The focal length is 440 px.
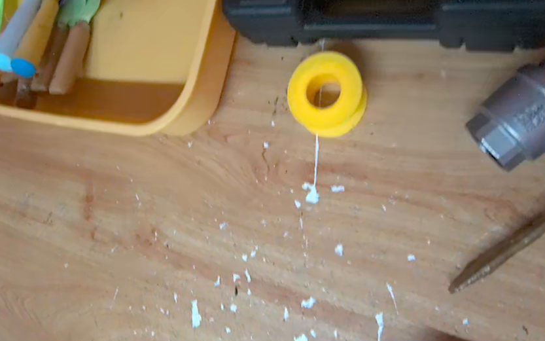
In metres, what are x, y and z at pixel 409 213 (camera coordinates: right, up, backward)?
(0.096, -0.027, -0.332)

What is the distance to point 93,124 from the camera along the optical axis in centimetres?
37.1

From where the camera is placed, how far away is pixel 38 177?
0.493 meters

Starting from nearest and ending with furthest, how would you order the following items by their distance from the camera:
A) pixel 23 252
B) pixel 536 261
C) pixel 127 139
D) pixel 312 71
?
pixel 536 261
pixel 312 71
pixel 127 139
pixel 23 252

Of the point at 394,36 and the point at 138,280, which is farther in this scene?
the point at 138,280

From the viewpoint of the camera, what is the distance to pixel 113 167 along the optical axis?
0.449m

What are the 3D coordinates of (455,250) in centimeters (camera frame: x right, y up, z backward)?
(12.1, -4.9, -31.7)

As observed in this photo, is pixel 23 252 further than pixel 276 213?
Yes

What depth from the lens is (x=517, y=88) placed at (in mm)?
279

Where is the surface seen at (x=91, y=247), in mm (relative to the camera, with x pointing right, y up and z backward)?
(-188, -73, -442)

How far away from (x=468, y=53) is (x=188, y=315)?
0.974 feet

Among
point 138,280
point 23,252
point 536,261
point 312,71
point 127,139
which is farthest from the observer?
point 23,252

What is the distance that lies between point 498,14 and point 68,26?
447mm

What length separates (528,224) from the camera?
0.974 ft

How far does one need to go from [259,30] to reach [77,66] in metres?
0.240

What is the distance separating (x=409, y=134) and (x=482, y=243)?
0.084 metres

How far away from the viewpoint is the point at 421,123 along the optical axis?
33.8 centimetres

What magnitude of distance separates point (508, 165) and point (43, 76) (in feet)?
1.464

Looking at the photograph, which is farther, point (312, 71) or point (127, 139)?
point (127, 139)

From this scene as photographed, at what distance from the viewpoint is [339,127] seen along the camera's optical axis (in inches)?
13.45

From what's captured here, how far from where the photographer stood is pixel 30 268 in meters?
0.472

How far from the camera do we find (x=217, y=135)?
0.404 metres

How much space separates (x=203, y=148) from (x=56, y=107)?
0.204m
